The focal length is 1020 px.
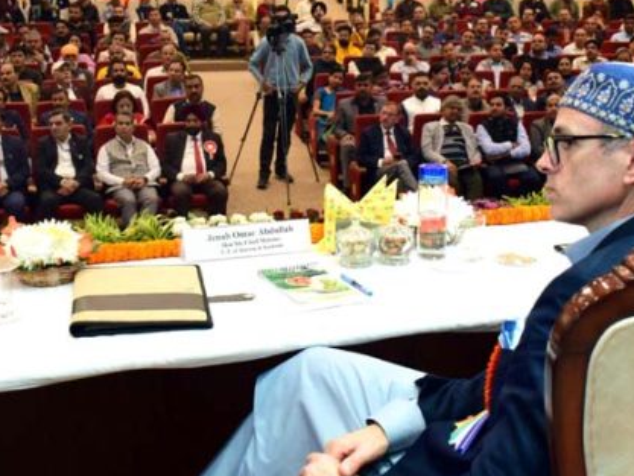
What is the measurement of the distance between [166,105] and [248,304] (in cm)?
462

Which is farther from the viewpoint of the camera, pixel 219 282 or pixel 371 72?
pixel 371 72

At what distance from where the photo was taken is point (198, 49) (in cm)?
1290

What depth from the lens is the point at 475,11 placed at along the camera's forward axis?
1306 centimetres

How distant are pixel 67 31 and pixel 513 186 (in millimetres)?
5106

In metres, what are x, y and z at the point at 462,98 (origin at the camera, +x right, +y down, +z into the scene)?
(0.99, -0.95, 6.96)

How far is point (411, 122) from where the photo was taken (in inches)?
277

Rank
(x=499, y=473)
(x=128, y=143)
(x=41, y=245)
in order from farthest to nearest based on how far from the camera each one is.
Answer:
(x=128, y=143), (x=41, y=245), (x=499, y=473)

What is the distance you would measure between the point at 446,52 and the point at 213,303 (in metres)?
7.33

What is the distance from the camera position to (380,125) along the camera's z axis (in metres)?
6.50

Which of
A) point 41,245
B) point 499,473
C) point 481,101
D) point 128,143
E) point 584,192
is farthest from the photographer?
point 481,101

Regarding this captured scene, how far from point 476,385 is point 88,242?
3.86ft

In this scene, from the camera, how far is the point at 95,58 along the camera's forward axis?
9172 mm

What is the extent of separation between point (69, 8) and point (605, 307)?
11.0m

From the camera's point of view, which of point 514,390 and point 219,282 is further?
point 219,282

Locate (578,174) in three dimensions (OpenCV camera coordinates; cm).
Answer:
(43, -11, 171)

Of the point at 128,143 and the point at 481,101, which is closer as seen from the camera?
the point at 128,143

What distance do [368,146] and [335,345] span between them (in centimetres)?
415

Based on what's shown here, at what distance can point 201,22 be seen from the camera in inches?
512

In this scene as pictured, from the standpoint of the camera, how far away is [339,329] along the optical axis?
7.82ft

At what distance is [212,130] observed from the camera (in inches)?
251

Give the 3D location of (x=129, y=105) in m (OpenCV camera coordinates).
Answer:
(-1.09, -0.77, 5.88)

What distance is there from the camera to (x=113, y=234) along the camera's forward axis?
2.91 m
